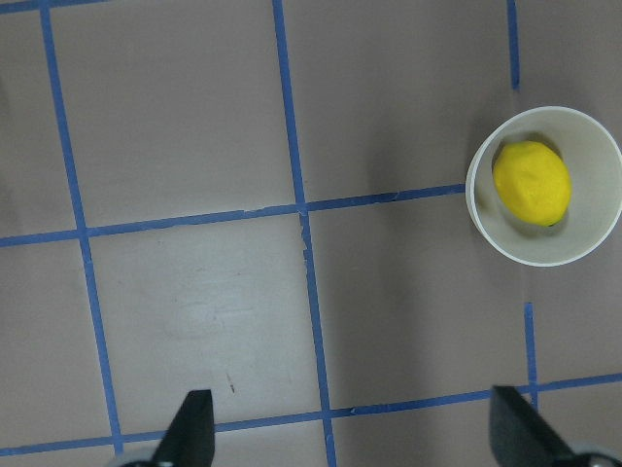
The distance from the camera to the surface at 327,103 comes out to 48.0cm.
Measured from the camera, the surface at 237,85 is 47.6cm away.
The surface at 198,251 and the surface at 399,34 are 31.6cm apart.
